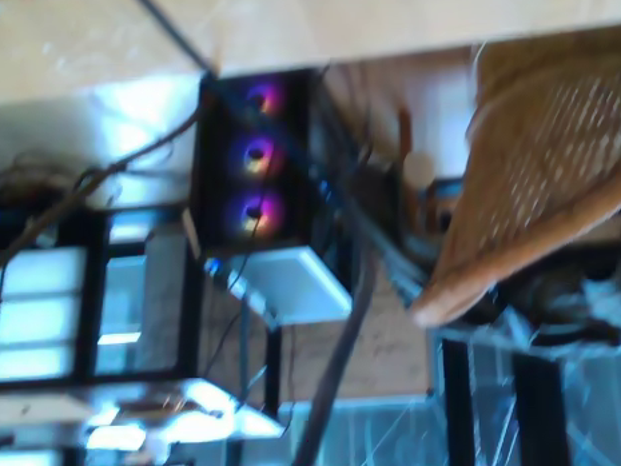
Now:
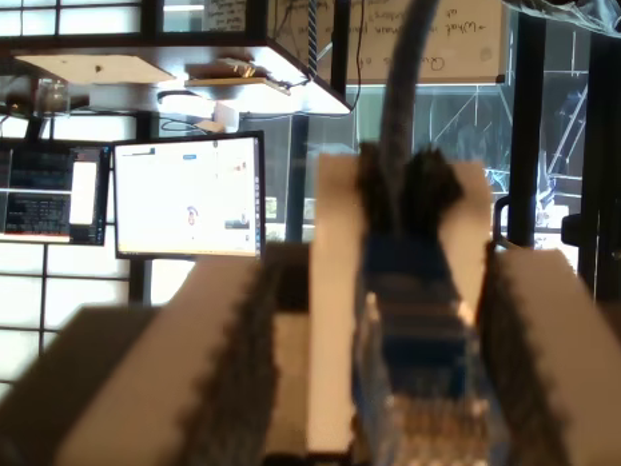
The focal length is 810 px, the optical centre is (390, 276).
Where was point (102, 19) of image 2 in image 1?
[35, 360]
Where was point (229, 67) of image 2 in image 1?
[159, 401]
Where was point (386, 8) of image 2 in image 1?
[317, 335]
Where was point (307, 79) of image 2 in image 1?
[240, 405]
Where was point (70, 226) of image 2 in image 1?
out of view
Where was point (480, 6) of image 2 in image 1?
[404, 328]
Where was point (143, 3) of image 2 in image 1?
[78, 343]
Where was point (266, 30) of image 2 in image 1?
[198, 363]
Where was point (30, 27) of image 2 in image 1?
out of view
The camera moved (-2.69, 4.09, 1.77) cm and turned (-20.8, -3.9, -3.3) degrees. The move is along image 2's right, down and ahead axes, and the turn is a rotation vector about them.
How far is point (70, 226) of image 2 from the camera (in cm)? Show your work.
Same point in image 1: out of view, so can't triangulate
Depth by eye ≈ 216.5 cm
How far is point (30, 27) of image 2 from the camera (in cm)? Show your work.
Same point in image 1: out of view, so can't triangulate
Depth by eye ≈ 234.2 cm
